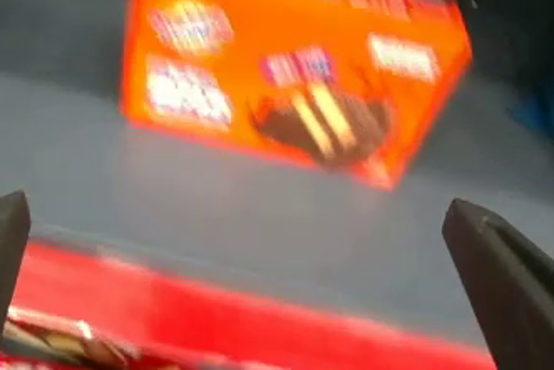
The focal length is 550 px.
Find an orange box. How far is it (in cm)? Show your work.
Pixel: (298, 61)
Edges: (128, 36), (466, 63)
Span in the image = √((466 - 128)² + (63 - 36)²) = 339 px
Physical span ≈ 18.4 cm
Distance from the camera = focal length · physical span / span in the image = 550 · 18.4 / 339 = 29.9 cm
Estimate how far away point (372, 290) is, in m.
0.29
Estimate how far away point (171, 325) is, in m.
0.29
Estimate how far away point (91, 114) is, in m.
0.35
